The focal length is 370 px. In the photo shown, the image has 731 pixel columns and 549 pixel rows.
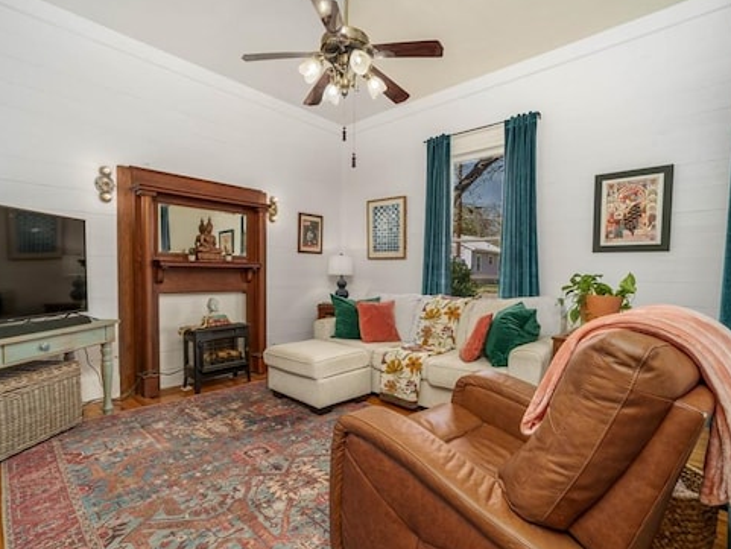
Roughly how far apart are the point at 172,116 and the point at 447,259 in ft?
9.75

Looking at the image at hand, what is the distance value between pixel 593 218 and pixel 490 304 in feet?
3.55

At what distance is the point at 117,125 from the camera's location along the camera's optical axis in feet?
10.1

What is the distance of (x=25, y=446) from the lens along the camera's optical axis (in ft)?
7.14

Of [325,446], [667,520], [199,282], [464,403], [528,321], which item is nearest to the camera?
[667,520]

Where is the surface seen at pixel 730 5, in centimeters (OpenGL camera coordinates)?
(240, 177, -251)

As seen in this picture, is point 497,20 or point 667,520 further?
point 497,20

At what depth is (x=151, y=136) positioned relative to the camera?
3275mm

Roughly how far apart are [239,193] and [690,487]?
3849mm

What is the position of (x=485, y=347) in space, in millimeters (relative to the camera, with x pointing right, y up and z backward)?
(908, -555, -2844)

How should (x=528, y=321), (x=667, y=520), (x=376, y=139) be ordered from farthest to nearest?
(x=376, y=139)
(x=528, y=321)
(x=667, y=520)

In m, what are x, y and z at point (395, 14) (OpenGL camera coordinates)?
(0.22, 1.92, -2.78)

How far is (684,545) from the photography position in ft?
4.36

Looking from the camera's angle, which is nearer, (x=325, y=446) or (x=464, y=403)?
(x=464, y=403)

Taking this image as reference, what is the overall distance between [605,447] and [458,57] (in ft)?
11.4

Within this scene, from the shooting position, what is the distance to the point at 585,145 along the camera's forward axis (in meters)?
3.14

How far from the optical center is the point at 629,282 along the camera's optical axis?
2344 mm

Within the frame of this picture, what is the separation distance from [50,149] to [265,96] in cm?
206

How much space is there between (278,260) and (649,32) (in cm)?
382

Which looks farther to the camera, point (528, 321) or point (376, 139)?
point (376, 139)

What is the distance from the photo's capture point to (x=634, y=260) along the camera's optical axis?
2.88 metres

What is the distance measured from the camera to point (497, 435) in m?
1.59

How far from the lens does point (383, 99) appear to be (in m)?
4.19
